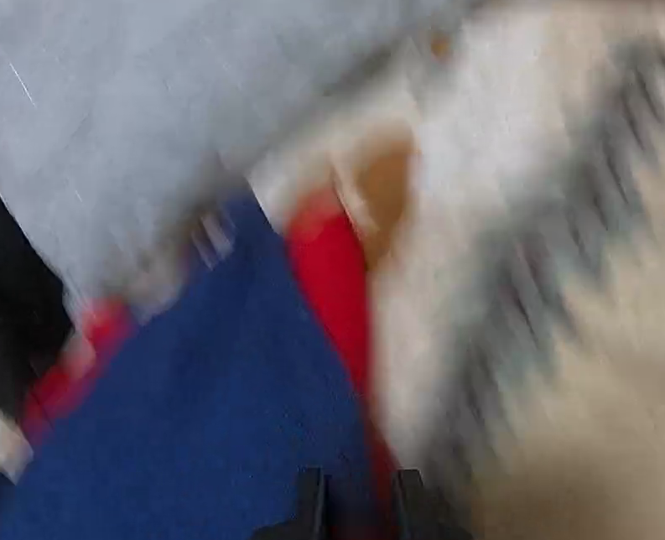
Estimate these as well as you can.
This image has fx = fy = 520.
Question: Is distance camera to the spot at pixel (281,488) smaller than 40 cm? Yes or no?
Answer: yes

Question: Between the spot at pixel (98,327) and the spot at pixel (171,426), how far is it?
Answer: about 13.8 cm

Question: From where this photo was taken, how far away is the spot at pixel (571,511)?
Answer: about 10.4 cm

